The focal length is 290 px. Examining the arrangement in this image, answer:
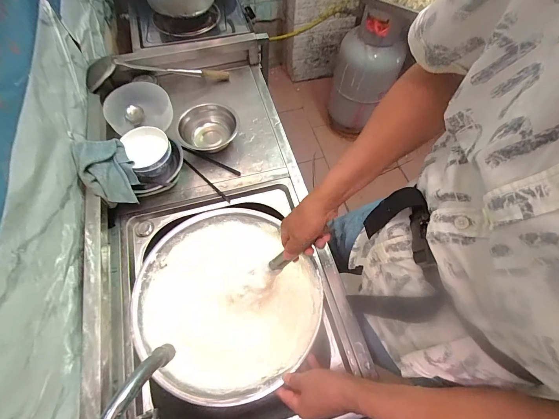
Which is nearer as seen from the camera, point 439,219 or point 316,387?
point 439,219

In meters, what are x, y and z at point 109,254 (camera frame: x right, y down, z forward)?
(-0.360, 0.094, 0.608)

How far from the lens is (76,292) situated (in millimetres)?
489

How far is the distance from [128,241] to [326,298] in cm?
44.0

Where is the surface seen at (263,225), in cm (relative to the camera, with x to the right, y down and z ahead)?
(-3.5, 3.6, 64.7)

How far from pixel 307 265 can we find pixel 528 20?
18.86 inches

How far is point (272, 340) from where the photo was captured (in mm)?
566

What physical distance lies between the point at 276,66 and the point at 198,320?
1.888 metres

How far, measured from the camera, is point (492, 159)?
0.773 feet

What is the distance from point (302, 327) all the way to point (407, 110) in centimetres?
42.4

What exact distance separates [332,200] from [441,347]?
0.748ft

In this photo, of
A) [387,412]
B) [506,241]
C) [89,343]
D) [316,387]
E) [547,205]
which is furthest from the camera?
[89,343]

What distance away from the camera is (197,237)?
2.128 ft

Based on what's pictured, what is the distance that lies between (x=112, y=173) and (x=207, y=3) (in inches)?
26.22

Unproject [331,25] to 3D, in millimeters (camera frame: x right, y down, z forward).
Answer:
(301, -1058, 1649)

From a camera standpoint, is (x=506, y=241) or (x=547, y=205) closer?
(x=547, y=205)

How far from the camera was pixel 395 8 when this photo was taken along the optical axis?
3.746 feet

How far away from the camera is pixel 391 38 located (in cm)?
125.3

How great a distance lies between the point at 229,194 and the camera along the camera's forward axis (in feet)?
2.235

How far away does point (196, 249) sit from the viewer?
0.645 meters

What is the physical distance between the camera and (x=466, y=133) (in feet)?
0.928

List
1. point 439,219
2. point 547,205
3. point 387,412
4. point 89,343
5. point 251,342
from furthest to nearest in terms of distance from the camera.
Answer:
point 251,342 > point 89,343 > point 387,412 > point 439,219 > point 547,205

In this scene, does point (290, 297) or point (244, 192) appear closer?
point (290, 297)
